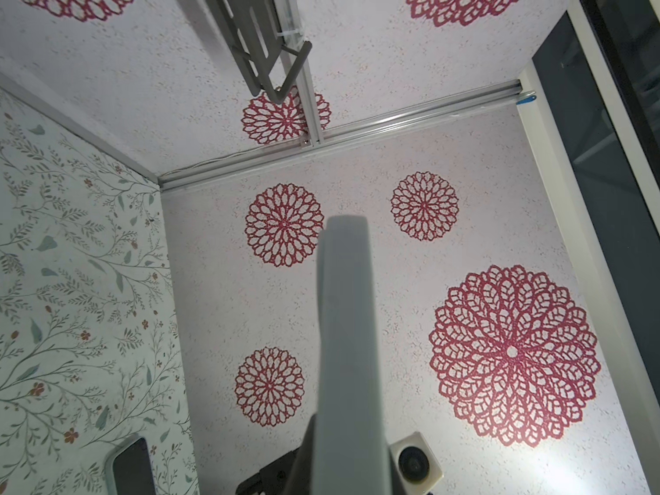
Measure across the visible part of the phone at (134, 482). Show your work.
Physical size ≈ 7.1 cm
Edge pixels: (108, 487), (153, 479)
Size in pixels = √((153 - 108)² + (487 - 479)²) = 46 px
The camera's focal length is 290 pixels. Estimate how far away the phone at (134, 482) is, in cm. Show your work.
Depth = focal length · physical size / size in pixels = 290 · 7.1 / 46 = 44.8 cm
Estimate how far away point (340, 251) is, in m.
0.078
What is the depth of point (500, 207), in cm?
73.6
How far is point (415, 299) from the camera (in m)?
0.718
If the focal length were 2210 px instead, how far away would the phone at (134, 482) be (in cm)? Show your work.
Depth = focal length · physical size / size in pixels = 2210 · 7.1 / 46 = 341.1 cm
